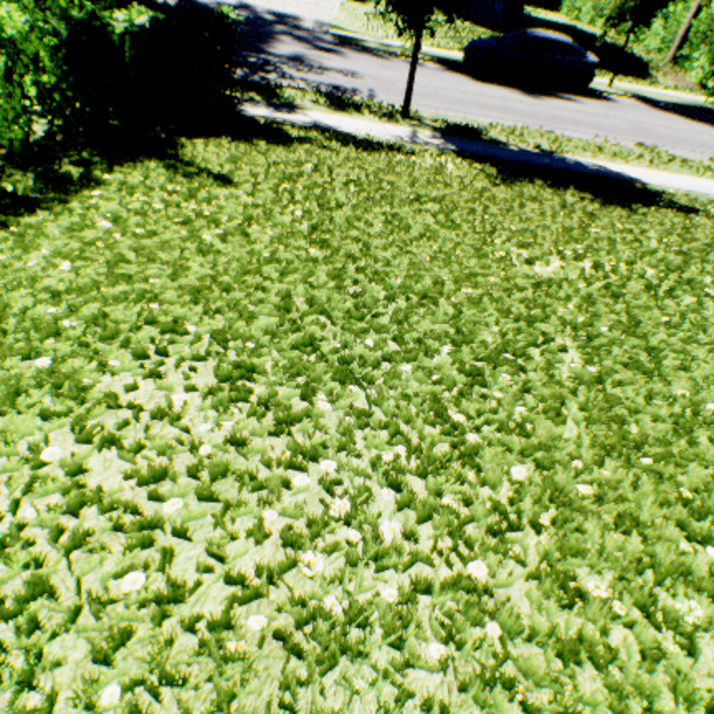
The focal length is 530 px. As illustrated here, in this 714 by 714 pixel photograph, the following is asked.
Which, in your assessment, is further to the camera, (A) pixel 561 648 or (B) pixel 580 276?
(B) pixel 580 276

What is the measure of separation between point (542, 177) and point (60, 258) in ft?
28.7

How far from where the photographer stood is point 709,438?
315cm

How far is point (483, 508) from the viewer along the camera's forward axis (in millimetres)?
2362

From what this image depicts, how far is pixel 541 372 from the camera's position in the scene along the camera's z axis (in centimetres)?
357

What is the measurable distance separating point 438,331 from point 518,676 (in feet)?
7.76

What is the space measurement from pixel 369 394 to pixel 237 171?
4845mm

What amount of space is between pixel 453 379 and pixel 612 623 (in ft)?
5.22

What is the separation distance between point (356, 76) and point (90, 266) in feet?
47.8

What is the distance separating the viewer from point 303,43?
19452 mm

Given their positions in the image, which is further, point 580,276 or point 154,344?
point 580,276

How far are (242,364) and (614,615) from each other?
87.7 inches

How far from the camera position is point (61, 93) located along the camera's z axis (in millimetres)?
6454

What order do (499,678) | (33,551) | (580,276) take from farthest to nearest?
(580,276) > (33,551) > (499,678)

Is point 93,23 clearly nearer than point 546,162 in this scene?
Yes

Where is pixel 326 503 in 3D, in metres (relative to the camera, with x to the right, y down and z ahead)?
(-0.13, 0.63, 2.30)

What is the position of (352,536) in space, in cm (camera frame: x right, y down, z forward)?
(-1, 72, 213)

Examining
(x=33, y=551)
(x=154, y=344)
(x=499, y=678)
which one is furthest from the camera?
(x=154, y=344)

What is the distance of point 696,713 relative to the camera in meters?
1.76

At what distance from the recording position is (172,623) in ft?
5.75

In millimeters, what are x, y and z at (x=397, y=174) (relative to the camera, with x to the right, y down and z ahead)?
(656, -2922, 8417)

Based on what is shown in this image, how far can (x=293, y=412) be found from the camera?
2806 millimetres

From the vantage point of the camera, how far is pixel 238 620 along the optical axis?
1.87 metres
